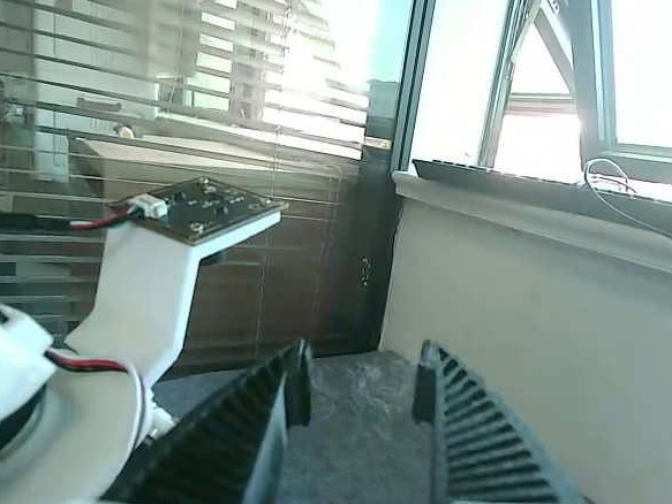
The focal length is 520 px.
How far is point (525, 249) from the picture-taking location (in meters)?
0.557

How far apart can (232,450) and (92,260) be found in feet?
1.875

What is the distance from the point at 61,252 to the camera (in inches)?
22.96

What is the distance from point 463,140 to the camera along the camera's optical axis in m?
0.775

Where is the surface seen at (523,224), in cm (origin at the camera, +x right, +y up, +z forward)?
(19.5, 2.8, 53.5)

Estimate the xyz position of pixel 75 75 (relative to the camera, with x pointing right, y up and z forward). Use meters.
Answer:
(-0.264, 0.179, 0.539)

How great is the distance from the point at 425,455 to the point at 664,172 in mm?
568

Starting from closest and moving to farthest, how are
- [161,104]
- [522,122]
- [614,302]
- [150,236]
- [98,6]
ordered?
[150,236] → [614,302] → [98,6] → [161,104] → [522,122]

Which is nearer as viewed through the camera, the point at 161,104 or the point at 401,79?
the point at 161,104

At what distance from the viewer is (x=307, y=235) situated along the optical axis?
0.715 m

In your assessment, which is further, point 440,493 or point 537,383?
point 537,383

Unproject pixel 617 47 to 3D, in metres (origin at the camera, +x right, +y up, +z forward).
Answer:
(0.430, 0.313, 0.788)

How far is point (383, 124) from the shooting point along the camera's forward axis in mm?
722

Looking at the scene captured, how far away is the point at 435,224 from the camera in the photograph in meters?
0.679

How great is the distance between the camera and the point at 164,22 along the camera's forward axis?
564 mm

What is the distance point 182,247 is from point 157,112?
43.8cm

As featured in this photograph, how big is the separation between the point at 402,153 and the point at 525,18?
291 mm

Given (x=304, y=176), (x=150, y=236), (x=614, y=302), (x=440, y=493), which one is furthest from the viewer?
(x=304, y=176)

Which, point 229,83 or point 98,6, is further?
point 229,83

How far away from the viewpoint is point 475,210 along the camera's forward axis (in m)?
0.589

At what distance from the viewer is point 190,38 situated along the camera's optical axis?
0.582m

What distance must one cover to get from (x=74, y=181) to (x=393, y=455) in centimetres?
44.3

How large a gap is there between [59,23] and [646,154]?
80.2 cm
